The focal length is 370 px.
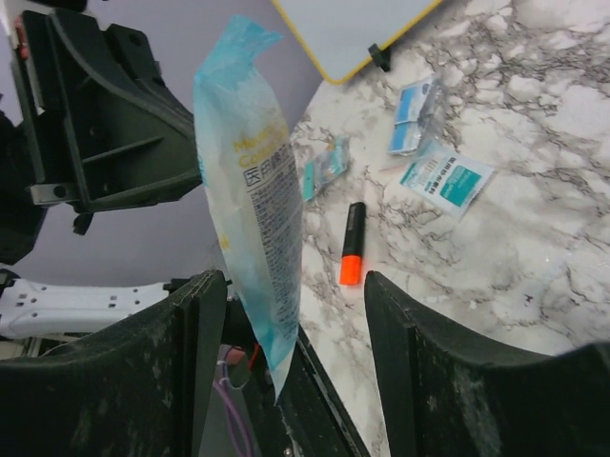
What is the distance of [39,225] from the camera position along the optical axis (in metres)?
0.285

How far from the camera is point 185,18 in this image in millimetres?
586

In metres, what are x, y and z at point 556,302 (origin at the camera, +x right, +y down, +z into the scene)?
(0.187, 0.054, 0.278)

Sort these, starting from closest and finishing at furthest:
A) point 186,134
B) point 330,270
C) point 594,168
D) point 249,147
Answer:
point 249,147
point 186,134
point 594,168
point 330,270

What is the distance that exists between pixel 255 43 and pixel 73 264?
0.736 metres

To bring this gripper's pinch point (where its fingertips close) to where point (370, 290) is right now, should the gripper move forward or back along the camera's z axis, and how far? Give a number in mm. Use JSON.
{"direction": "back", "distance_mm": 18}

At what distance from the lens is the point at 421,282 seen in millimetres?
377

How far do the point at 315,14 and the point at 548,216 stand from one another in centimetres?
42.7

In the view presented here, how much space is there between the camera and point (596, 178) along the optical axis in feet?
0.929

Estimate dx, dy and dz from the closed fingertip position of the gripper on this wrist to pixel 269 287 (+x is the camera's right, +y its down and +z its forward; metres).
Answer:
(-0.010, 0.003, 0.005)

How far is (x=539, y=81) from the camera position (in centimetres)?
34.5

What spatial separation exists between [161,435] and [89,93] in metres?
0.179

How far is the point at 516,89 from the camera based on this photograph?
1.187ft

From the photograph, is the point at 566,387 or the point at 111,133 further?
the point at 111,133

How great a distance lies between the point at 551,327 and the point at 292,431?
0.315m

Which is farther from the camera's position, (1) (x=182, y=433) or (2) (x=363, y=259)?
(2) (x=363, y=259)

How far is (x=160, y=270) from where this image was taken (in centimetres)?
79.8

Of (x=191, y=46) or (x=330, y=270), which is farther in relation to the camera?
(x=191, y=46)

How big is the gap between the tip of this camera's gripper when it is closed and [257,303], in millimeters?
19

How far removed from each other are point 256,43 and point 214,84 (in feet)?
0.106

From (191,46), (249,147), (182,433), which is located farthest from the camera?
(191,46)

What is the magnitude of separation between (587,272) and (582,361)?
0.969 ft

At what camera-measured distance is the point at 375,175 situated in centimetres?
48.2

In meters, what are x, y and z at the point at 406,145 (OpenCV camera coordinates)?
(0.117, -0.102, 0.442)

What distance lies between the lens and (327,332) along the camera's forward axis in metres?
0.460

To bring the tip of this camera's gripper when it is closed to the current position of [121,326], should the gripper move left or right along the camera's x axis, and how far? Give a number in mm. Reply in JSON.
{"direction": "left", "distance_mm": 40}

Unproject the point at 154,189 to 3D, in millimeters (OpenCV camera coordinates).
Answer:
(-73, -20, 179)
